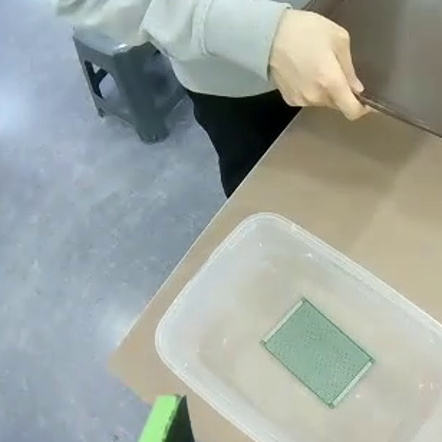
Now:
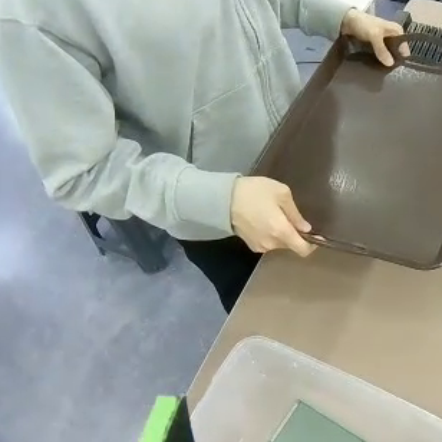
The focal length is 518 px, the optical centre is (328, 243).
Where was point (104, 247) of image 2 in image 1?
[103, 108]
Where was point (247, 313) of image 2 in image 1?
[260, 188]
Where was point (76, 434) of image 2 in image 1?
[43, 303]
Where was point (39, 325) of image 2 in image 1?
[22, 183]
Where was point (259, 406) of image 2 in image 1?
[256, 298]
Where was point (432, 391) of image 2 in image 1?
out of view
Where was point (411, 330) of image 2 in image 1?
out of view
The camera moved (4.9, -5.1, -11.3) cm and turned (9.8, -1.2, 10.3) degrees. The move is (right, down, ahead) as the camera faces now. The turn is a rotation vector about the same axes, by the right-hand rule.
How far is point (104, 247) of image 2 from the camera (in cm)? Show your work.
Same point in image 1: (103, 108)
Lens distortion: too large to triangulate
Estimated depth ~ 184.4 cm
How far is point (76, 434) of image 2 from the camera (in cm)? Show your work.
Same point in image 1: (43, 303)
Lens distortion: too large to triangulate
Estimated depth ~ 154.0 cm
